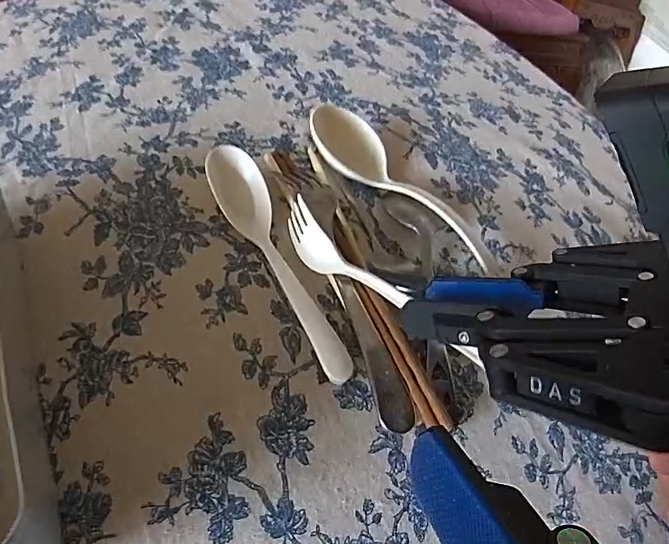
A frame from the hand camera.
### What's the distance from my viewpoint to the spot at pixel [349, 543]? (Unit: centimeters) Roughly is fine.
19 centimeters

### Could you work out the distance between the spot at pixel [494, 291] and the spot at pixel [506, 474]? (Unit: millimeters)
86 millimeters

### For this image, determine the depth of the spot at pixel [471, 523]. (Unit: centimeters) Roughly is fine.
9 centimeters

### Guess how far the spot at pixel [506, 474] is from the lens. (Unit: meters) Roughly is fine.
0.22 meters

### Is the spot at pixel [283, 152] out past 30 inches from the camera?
no

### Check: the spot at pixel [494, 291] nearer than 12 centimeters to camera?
no

